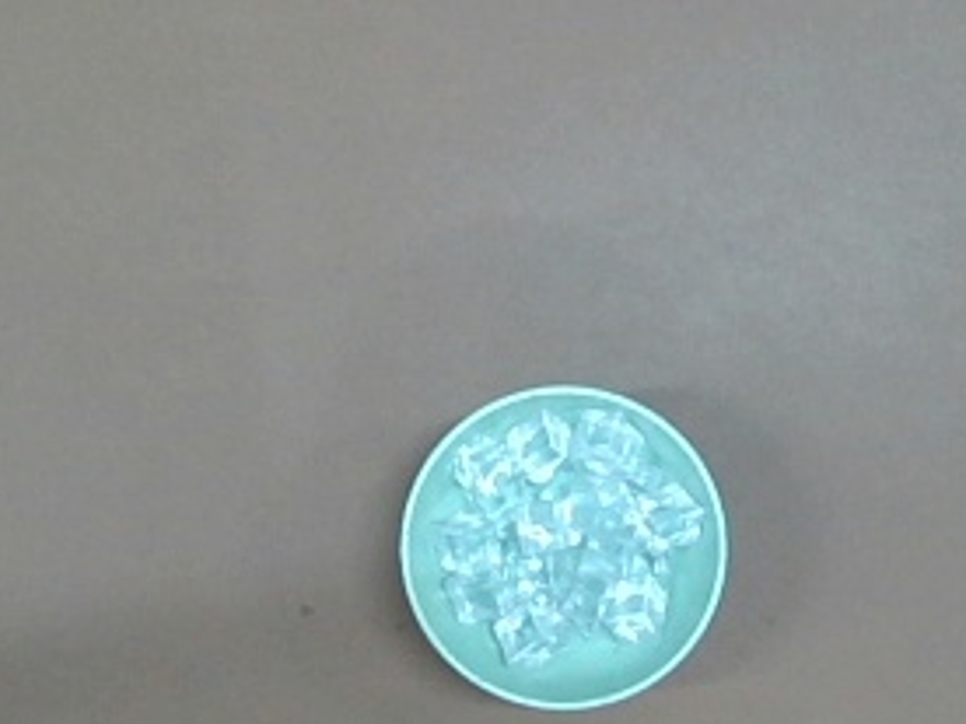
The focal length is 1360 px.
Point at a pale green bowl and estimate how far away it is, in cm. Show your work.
Position in the image: (603, 669)
Endpoints: (400, 547), (726, 547)
Size in the image = 726 - 400 = 326 px
Actual size ≈ 13.7 cm
Depth = focal length * actual size / size in the image = 1360 * 13.7 / 326 = 57.2 cm
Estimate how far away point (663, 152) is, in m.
0.587
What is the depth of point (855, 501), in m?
0.601
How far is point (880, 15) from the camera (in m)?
0.579
